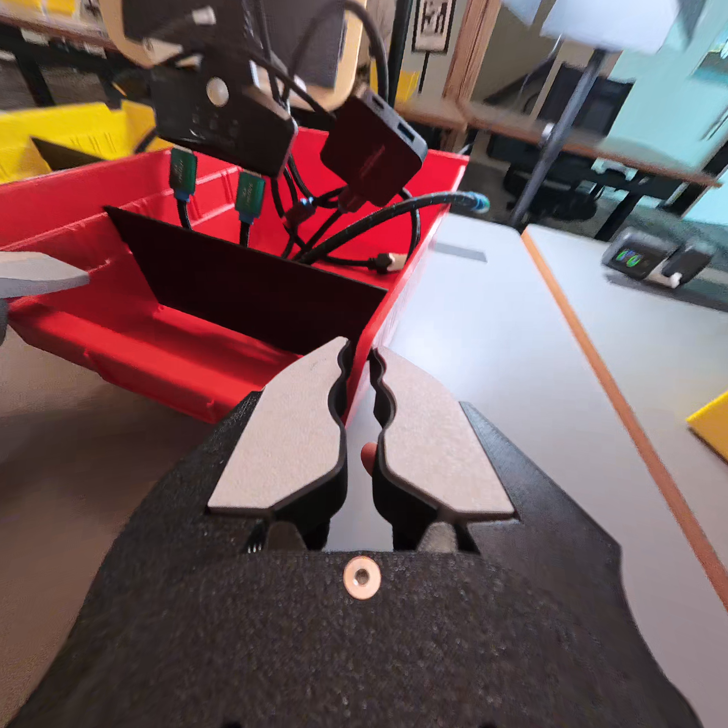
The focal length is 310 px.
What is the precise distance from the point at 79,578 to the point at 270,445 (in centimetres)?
18.9

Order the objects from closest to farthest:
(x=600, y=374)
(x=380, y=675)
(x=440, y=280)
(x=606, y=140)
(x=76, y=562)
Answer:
(x=380, y=675) → (x=76, y=562) → (x=600, y=374) → (x=440, y=280) → (x=606, y=140)

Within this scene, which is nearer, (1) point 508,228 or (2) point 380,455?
(2) point 380,455

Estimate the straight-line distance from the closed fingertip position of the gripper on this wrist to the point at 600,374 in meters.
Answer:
0.36

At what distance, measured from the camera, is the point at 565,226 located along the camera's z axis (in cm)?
282.2

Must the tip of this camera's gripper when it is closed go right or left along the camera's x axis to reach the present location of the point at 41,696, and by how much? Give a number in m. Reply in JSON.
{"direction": "left", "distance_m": 0.042}

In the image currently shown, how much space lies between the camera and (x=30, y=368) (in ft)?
0.81

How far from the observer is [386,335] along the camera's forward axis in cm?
17.5

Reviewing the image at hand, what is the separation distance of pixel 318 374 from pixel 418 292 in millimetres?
342

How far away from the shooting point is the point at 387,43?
1.67m

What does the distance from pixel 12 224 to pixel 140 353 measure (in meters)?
0.10

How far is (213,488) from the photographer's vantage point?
0.218 ft

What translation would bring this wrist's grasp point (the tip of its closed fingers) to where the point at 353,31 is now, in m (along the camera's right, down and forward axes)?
(-0.013, -0.424, 0.253)

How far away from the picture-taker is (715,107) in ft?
10.99

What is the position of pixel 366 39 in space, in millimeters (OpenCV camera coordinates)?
(11, -1399, 1316)

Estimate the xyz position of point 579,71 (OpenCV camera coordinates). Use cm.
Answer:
(124.9, -169.5, 177.0)

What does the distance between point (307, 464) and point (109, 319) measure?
226 mm

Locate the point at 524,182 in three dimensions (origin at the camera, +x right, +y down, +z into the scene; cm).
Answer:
(98.7, -111.5, 187.8)

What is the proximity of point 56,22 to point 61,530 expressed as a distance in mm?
2289

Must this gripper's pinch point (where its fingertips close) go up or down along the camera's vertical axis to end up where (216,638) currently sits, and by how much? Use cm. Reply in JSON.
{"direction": "down", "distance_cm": 4.7}

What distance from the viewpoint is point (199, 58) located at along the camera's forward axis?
0.589ft

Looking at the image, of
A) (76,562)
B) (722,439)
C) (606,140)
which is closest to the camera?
(76,562)

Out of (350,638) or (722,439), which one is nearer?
(350,638)

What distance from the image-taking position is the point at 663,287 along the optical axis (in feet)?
1.80

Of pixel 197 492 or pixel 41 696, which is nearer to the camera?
pixel 41 696

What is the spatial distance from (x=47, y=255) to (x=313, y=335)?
147 mm

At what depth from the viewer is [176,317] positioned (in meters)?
0.25
